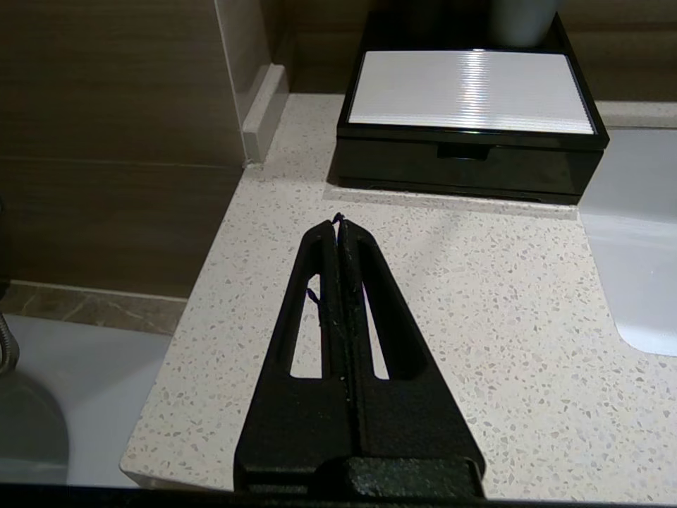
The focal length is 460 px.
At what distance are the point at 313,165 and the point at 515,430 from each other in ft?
0.994

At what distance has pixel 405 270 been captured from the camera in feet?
1.243

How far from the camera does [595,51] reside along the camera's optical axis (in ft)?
1.918

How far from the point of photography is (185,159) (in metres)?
0.470

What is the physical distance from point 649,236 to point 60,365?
0.767 m

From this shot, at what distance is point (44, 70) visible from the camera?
406 millimetres

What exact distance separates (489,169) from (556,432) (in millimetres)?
217

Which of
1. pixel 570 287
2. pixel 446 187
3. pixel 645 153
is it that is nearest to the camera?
pixel 570 287

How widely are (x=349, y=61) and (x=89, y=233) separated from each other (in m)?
0.418

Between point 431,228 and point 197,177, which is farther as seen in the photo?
point 197,177

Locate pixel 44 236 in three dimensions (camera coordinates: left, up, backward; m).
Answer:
(0.413, 0.024, -0.604)

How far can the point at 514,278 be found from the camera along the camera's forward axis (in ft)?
1.219

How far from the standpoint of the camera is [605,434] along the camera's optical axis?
0.947 feet

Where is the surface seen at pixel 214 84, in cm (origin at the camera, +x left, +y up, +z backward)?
(11.2, 15.1, -39.9)

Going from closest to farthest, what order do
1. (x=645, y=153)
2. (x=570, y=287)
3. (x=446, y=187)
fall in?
(x=570, y=287) → (x=446, y=187) → (x=645, y=153)

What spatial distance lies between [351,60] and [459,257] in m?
0.355

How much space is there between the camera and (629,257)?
0.550 m

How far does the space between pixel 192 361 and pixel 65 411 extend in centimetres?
34.5

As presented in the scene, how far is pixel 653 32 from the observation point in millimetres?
570

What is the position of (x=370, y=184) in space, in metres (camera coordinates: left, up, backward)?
(-0.029, 0.066, -0.440)

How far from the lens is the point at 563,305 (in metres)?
0.354

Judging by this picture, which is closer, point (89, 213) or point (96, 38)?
point (96, 38)

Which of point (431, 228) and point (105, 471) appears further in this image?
point (105, 471)
